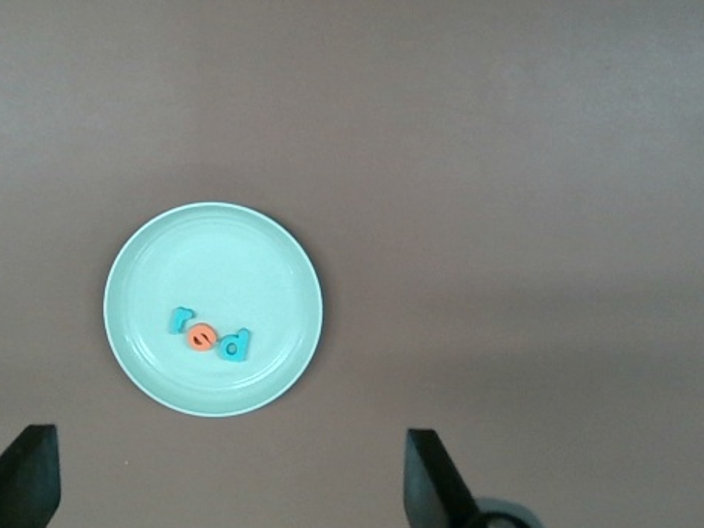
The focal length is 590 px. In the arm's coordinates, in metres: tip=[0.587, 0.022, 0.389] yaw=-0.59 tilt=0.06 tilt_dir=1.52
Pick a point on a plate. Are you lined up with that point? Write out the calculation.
Plate: at (219, 262)
Going straight down, the gripper lands at: (273, 265)
Error right in the image ≈ -0.050 m
Error up in the image ≈ 0.003 m
Image right, in the arm's axes = (cos(yaw), sin(yaw)) = (cos(-0.59), sin(-0.59)) = (0.831, -0.556)
Image up, in the arm's axes = (-sin(yaw), cos(yaw)) = (0.556, 0.831)
Move = error right · image right + error up · image up = -0.050 · (0.831, -0.556) + 0.003 · (0.556, 0.831) = (-0.040, 0.030) m
Target = tip + move = (0.587, 0.022) + (-0.040, 0.030) = (0.547, 0.052) m
Distance to move = √((-0.040)² + 0.030²) = 0.050 m
Lined up (within 0.02 m)? 0.050 ≥ 0.02, so no
